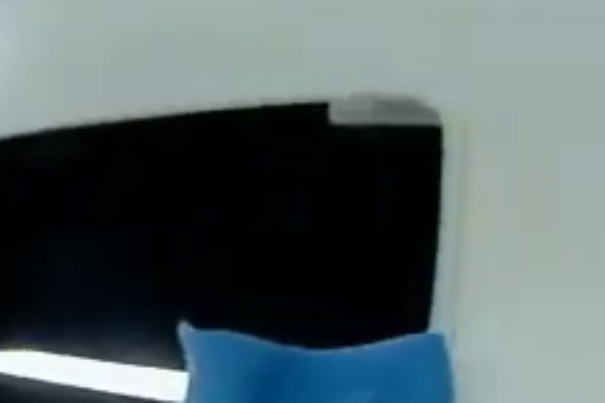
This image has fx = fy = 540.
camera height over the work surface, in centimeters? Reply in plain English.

The lens's height over the work surface is 14.0 centimeters.

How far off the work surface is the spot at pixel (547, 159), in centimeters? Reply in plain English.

The spot at pixel (547, 159) is 0.0 centimeters above the work surface.

